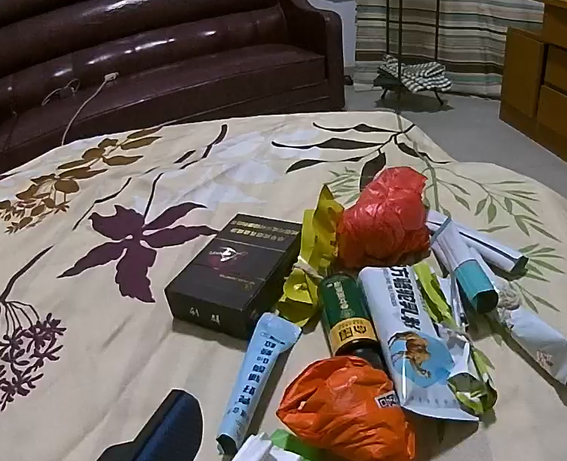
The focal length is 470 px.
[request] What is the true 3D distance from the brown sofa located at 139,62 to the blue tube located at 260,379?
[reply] About 227.7 cm, straight-line.
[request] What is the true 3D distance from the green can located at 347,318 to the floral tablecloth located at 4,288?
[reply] About 27.8 cm, straight-line.
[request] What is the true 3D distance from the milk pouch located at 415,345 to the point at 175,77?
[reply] About 204.4 cm, straight-line.
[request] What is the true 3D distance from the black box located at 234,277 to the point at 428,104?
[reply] About 234.9 cm, straight-line.
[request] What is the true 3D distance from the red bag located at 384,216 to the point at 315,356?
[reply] About 9.5 cm, straight-line.
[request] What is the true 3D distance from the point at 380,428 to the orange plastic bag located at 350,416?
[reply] About 1.2 cm, straight-line.
